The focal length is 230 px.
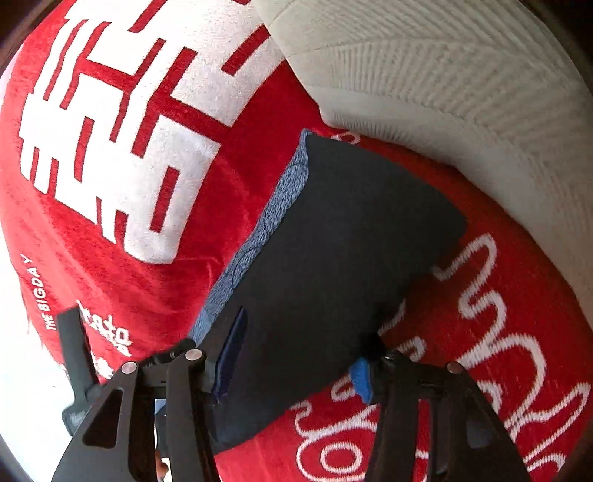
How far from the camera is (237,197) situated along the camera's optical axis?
0.761 ft

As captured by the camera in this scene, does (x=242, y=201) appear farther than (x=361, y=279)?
Yes

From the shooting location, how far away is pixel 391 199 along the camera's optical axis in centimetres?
9.5

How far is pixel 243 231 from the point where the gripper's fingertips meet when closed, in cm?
15.3

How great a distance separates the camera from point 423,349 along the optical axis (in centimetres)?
8.4

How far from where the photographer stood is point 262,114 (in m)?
0.184

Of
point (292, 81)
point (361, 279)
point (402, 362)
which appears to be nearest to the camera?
point (402, 362)

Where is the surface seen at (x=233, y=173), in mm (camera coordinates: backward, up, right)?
(-213, 71, -61)

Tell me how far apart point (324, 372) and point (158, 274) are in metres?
0.245

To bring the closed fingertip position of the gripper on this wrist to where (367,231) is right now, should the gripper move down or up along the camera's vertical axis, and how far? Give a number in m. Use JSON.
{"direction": "up", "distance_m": 0.043}

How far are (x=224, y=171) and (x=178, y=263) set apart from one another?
0.425 feet

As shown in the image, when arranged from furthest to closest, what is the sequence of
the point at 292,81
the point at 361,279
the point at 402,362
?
the point at 292,81 → the point at 361,279 → the point at 402,362

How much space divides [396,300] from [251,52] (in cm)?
21.5

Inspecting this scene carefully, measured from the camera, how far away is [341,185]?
11.8 cm

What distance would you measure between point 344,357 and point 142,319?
13.72 inches

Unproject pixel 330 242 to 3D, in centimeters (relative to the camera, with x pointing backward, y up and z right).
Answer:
(-11.8, 0.1, 1.9)

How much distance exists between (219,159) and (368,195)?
155 millimetres

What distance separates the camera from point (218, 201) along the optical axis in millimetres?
227

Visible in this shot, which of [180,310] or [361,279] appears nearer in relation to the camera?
[361,279]

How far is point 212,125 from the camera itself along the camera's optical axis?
0.574 feet

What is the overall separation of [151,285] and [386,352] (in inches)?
11.56

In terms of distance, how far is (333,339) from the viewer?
10.2 cm

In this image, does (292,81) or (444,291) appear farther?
(292,81)

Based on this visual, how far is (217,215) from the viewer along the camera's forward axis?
0.237 meters

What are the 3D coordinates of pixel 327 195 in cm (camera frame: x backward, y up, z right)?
(-12.5, 2.8, 1.9)

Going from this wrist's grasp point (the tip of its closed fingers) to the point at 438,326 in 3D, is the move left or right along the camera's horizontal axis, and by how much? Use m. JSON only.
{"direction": "right", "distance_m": 0.065}

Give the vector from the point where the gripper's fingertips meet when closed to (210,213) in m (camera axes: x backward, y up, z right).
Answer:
(-0.102, 0.071, -0.092)
